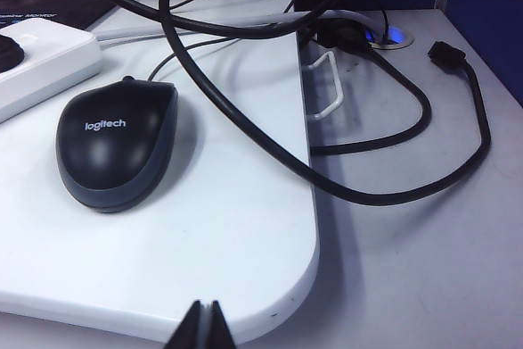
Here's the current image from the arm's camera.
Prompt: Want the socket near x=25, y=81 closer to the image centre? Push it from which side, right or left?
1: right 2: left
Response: 2: left

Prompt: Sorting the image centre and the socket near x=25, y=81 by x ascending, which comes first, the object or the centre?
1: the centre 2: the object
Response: 2: the object

